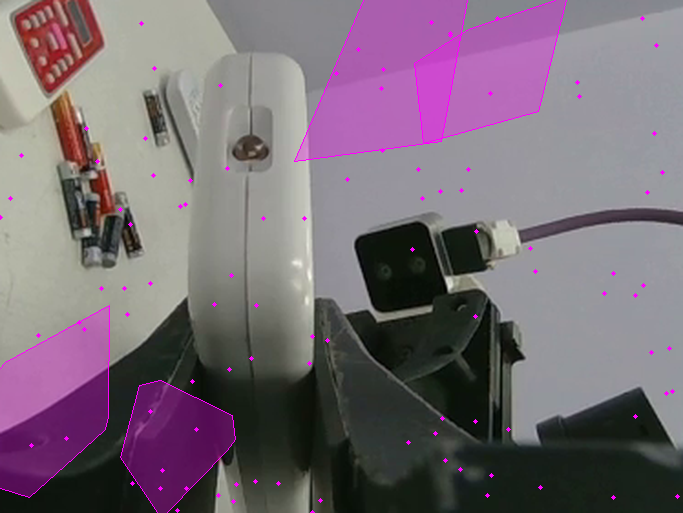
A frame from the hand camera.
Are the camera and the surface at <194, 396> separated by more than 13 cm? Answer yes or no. no
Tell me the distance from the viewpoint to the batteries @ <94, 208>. 39.8 cm
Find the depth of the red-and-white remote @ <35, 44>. 34.6 cm
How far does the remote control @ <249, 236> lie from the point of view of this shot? 9.7 cm
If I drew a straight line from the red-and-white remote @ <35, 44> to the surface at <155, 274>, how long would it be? 18.6 cm
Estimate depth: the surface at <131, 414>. 8.3 cm
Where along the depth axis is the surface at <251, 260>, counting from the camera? 9.5 cm
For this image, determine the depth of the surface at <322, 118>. 98.7 cm
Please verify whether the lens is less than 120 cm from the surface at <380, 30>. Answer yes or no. yes
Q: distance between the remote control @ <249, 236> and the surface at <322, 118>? 91.1 cm
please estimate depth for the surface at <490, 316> 29.9 cm
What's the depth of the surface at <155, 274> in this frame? 48.6 cm
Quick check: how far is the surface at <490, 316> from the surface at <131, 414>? 23.1 cm
